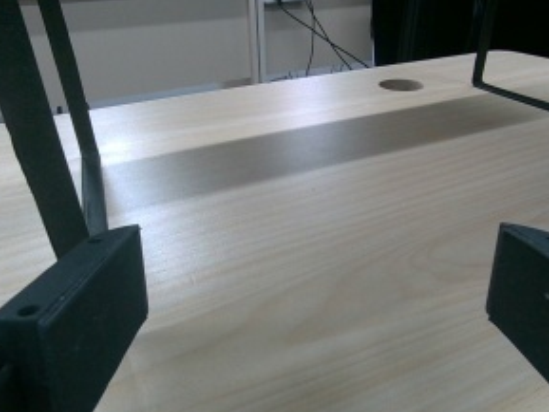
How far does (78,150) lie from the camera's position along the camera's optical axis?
0.952ft

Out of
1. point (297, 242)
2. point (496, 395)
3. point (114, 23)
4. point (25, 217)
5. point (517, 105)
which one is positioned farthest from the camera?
point (114, 23)

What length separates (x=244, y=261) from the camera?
167 millimetres

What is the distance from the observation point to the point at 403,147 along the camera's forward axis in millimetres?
272

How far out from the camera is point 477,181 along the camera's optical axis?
0.739ft

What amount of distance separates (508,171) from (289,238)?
0.14 m

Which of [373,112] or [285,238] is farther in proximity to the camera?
[373,112]

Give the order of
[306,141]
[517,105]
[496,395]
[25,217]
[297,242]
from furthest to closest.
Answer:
[517,105]
[306,141]
[25,217]
[297,242]
[496,395]

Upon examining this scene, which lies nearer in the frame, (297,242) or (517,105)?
(297,242)

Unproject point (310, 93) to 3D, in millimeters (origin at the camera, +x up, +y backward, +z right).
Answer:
(106, -394, 34)

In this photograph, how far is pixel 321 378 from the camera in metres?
0.12

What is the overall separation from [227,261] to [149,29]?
4.108 ft

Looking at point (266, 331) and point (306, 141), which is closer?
point (266, 331)

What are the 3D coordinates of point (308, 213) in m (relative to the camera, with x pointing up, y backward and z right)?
(-0.004, -0.199, 0.017)

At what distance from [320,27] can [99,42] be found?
0.75 metres

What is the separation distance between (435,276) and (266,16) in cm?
139.8

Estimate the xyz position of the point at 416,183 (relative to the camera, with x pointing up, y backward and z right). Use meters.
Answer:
(0.012, -0.226, 0.078)

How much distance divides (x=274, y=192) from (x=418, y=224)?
0.246ft

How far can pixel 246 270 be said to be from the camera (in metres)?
0.16

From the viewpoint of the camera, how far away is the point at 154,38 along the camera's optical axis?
1256mm

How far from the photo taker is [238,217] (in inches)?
7.82

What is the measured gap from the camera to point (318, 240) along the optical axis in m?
0.18

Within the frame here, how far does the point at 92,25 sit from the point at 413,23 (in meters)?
0.99
